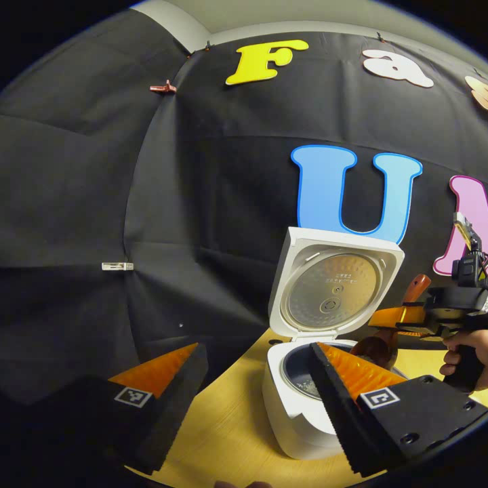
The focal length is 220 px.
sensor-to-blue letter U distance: 48.7 centimeters
